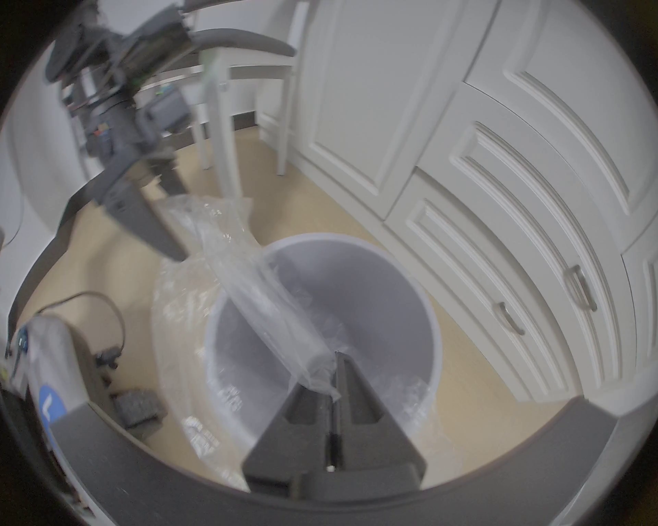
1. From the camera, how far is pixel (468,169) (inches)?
9.3 in
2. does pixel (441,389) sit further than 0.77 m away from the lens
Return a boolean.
False
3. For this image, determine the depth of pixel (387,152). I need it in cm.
35.2 cm
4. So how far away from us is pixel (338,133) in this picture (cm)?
41.8 cm
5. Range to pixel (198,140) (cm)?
48.5 cm
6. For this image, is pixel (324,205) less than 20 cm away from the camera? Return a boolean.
False
